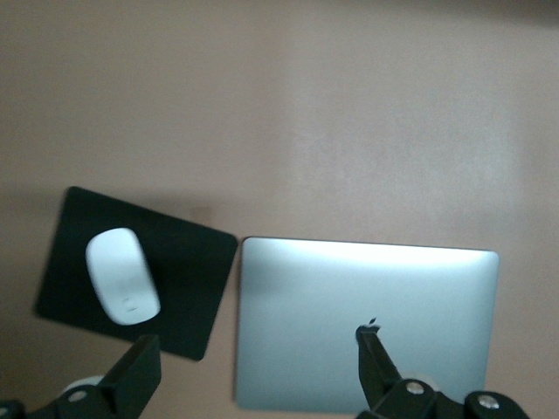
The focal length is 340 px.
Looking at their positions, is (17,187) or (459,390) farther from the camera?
(459,390)

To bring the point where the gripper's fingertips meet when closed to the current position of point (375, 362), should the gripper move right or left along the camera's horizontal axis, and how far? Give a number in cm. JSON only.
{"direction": "right", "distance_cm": 4.4}

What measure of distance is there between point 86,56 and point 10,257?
0.248 meters

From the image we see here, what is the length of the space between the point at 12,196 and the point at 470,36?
22.01 inches

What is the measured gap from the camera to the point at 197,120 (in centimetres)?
38.5

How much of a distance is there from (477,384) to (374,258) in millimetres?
205

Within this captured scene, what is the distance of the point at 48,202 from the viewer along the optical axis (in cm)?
38.8

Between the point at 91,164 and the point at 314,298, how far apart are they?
0.301 meters

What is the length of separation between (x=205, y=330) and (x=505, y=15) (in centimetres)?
50.6

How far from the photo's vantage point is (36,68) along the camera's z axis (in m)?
0.376

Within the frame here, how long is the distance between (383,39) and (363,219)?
0.207 m

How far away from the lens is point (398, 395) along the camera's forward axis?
101 mm

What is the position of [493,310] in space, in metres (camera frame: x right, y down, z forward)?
(0.255, 0.117, 0.405)

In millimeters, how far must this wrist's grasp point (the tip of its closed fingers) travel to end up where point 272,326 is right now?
246

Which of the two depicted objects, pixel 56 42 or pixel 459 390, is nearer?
pixel 56 42

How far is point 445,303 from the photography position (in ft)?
1.320

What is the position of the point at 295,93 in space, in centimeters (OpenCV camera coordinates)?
(1.5, -13.6, 38.6)

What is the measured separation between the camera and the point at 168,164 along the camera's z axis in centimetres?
38.8

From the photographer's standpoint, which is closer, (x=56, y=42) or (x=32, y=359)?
(x=56, y=42)

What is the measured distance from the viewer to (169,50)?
14.92 inches

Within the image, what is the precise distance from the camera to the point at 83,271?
39.5 centimetres

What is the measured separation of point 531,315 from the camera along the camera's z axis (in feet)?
1.355

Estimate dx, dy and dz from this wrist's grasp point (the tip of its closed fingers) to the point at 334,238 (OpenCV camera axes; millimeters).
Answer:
(71, -32, 235)

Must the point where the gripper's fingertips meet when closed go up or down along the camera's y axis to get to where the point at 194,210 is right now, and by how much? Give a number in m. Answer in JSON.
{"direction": "up", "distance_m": 0.065}

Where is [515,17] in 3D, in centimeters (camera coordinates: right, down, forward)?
(26.8, -22.4, 38.6)
